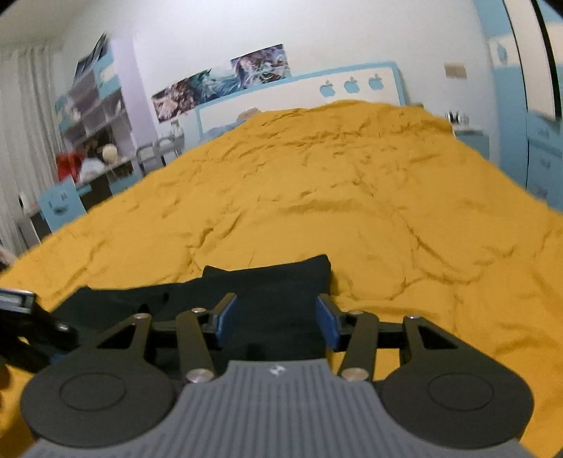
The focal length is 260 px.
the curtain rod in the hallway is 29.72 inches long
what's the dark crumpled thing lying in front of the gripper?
a piece of clothing, looks like pants
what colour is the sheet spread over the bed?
yellow
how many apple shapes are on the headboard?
three
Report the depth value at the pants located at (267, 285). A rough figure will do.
0.2 meters
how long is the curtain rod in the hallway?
29.72 inches
